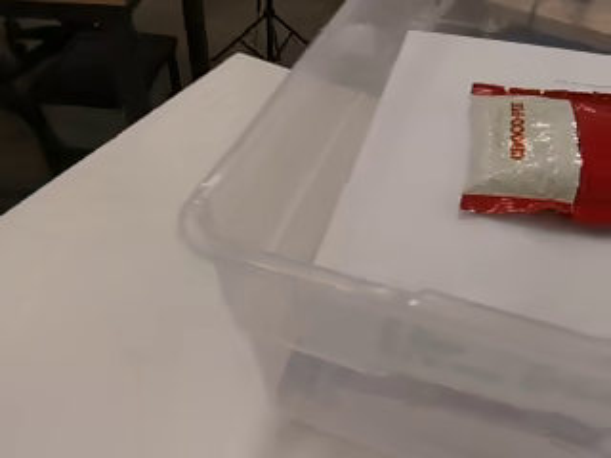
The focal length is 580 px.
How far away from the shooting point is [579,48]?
443 millimetres

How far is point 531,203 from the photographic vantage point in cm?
30.3

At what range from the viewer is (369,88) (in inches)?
15.41

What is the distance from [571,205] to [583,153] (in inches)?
1.18

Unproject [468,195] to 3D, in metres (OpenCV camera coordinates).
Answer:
(0.085, -0.018, 0.309)

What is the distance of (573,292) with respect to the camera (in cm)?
27.4

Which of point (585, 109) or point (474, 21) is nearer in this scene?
point (585, 109)

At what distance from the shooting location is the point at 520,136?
0.322 metres

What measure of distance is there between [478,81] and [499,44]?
6.1 centimetres

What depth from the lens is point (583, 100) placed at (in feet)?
1.132

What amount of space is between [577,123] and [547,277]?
0.100 m

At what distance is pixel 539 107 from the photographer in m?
0.339

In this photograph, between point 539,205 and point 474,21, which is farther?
point 474,21

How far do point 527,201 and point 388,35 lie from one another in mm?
180

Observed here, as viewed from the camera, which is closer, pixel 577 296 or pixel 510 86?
pixel 577 296

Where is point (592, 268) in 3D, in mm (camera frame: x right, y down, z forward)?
(138, 19, 284)

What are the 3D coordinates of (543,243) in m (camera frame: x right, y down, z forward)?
(0.118, 0.007, 0.294)

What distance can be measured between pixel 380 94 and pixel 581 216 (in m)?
0.165

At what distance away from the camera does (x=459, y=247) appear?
0.293 m

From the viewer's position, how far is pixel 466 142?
35.1cm

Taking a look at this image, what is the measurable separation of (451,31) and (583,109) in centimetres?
16.4
